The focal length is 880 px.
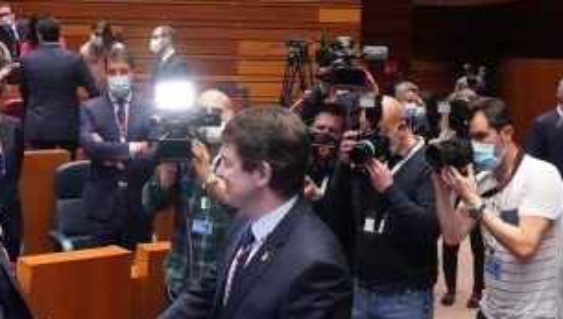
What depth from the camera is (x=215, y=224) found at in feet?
10.8

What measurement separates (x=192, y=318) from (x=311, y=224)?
19.4 inches

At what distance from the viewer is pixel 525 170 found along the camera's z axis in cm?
308

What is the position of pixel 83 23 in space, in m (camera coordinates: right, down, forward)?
(-2.22, -1.54, 9.75)

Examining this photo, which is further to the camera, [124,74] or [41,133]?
[41,133]

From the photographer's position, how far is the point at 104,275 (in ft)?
12.4

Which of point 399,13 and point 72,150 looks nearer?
point 72,150

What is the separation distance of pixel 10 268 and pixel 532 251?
1667 millimetres

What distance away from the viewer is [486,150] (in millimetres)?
3129

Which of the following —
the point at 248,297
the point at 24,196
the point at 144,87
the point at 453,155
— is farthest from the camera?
the point at 144,87

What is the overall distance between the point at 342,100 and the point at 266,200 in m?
1.13

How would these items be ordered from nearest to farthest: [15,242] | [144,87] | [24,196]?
[15,242]
[24,196]
[144,87]

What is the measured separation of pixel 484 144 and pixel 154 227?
2296 mm

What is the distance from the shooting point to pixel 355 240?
10.8ft

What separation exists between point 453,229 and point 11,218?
2344mm

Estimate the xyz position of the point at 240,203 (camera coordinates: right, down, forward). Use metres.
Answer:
(-0.10, 0.11, 2.20)

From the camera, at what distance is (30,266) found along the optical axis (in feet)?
11.5

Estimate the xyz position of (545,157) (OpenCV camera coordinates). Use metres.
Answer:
(1.53, -0.01, 5.40)

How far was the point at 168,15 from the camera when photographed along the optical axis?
390 inches

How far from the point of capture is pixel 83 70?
565 cm

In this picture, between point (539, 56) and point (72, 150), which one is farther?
point (539, 56)

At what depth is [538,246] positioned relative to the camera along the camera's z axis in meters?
3.00

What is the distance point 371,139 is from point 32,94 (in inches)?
131
